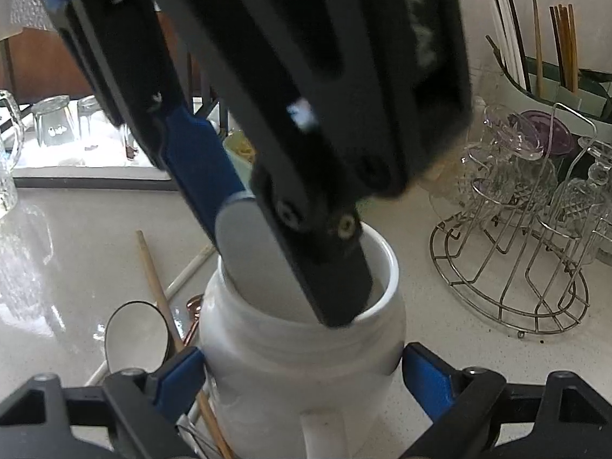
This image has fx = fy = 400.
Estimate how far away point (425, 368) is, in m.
0.109
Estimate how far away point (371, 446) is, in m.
0.209
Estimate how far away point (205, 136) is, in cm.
11.3
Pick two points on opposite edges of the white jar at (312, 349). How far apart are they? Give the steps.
Real size ≈ 6.5 cm
Edge pixels: (210, 370), (405, 332)
Apparent size = √((405 − 210)² + (370 − 332)²) = 199 px
